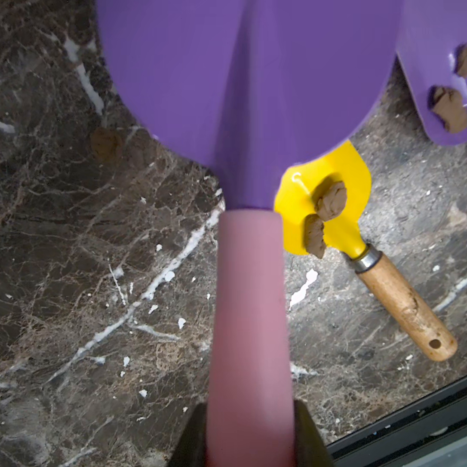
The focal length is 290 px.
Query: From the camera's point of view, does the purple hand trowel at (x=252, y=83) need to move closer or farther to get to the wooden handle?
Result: Farther
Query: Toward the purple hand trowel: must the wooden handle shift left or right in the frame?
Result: Left
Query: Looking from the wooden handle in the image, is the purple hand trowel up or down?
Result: Up
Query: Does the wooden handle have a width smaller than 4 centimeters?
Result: Yep
